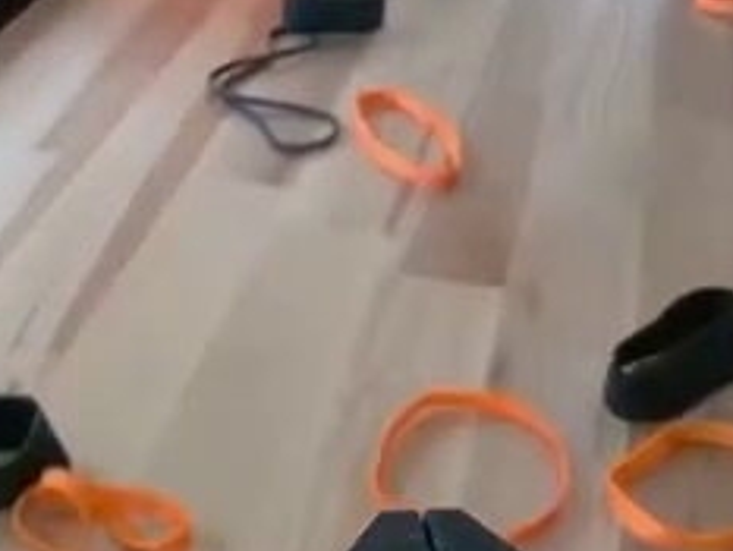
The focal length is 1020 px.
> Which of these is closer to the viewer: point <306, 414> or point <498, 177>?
point <306, 414>
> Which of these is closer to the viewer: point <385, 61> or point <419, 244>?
point <419, 244>
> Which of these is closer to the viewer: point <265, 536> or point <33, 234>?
point <265, 536>
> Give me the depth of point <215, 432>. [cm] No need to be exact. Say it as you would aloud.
thirty centimetres
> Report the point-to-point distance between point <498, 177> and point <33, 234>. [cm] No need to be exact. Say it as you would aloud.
eighteen centimetres
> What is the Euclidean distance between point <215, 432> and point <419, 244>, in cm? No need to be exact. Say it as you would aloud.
twelve centimetres
